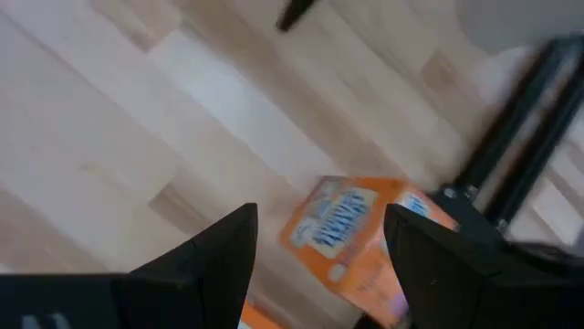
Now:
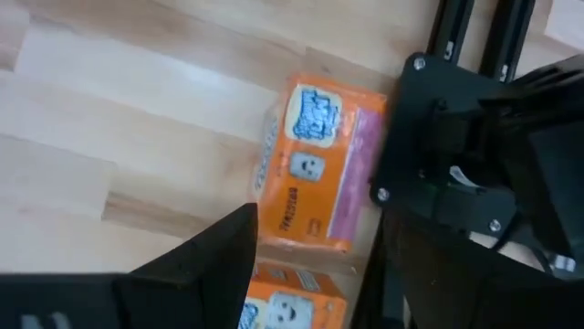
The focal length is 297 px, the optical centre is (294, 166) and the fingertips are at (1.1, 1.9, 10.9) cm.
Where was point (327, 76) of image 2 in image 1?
[377, 171]
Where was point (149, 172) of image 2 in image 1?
[208, 182]
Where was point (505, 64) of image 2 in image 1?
[503, 219]
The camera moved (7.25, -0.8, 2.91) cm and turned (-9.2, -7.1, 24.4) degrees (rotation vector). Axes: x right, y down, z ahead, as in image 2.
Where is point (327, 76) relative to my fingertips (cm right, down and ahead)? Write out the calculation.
Same point in image 1: (377, 171)
Lens distortion: small
Corrected for the turn = (377, 171) rotated by (9.2, 7.1, -24.4) degrees = (403, 78)
Shift in x = 403 - 327 = 76 px
Pixels from centre = 403 - 294 = 109 px
Depth = (focal length * move right - pixels from centre * move ahead) / shift = (297 * 7.25 - 109 * 2.91) / 76 = (2153.25 - 317.19) / 76 = 1836.06 / 76 = 24.2 cm
Right of the camera = (x - centre x) * depth / focal length = (327 - 294) * 24.2 / 297 = 2.7 cm
Down from the camera = (y - centre y) * depth / focal length = (76 - 166) * 24.2 / 297 = -7.3 cm
From the fingertips = (right, down, depth) - fingertips = (2.7, -7.3, 24.2) - (1.1, 1.9, 10.9) = (1.6, -9.2, 13.3) cm
Would closing now pinch that exact spot? no
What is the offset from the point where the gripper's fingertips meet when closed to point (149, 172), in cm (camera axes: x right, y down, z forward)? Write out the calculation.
Same point in image 1: (208, 182)
Lens distortion: small
Corrected for the turn = (208, 182) rotated by (9.2, 7.1, -24.4) degrees = (250, 161)
Shift in x = 250 - 149 = 101 px
Pixels from centre = 250 - 294 = -44 px
Depth = (focal length * move right - pixels from centre * move ahead) / shift = (297 * 7.25 - (-44) * 2.91) / 101 = (2153.25 - (-128.04)) / 101 = 2281.29 / 101 = 22.6 cm
Right of the camera: about -11.2 cm
Down from the camera: about 0.5 cm
From the fingertips = (right, down, depth) - fingertips = (-11.2, 0.5, 22.6) - (1.1, 1.9, 10.9) = (-12.3, -1.4, 11.7) cm
Would closing now pinch that exact spot? no
